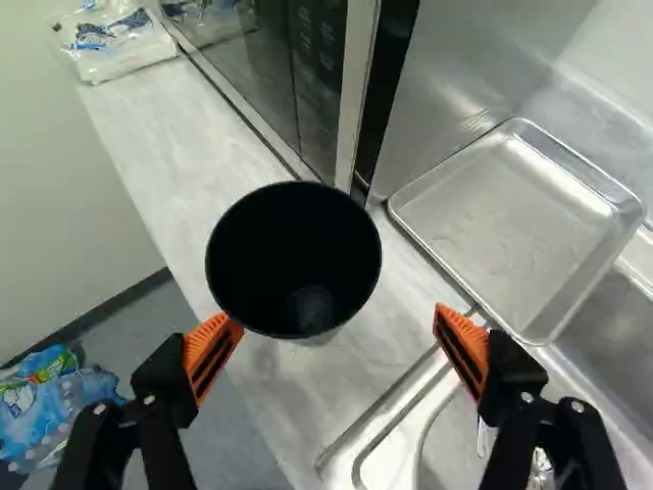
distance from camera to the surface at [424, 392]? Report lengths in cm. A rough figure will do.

26 cm

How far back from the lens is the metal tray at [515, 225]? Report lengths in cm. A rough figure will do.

34 cm

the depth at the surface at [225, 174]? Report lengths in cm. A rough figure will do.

36 cm

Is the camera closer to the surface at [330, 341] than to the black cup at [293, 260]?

no

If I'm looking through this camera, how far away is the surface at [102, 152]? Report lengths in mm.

637 mm

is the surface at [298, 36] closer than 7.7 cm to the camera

no

